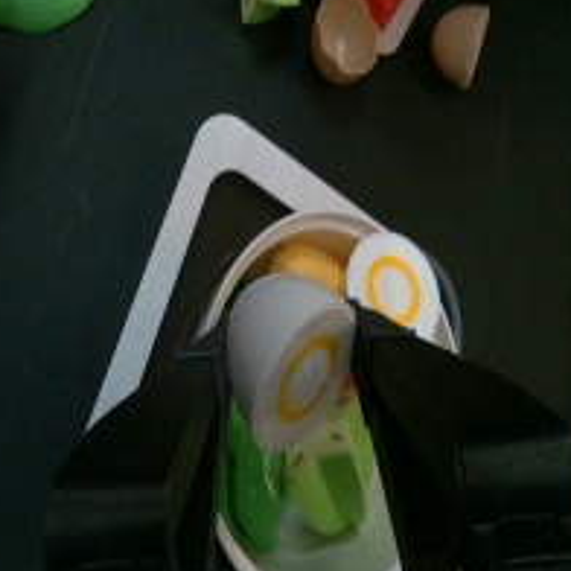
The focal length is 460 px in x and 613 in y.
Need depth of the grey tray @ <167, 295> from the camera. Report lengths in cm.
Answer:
22.1
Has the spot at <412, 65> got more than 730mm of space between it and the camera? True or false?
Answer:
false
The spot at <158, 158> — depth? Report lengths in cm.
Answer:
23.7
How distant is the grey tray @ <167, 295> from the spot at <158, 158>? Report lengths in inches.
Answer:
2.2
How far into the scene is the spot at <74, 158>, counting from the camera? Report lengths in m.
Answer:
0.221
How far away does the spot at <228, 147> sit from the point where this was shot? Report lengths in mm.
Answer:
241
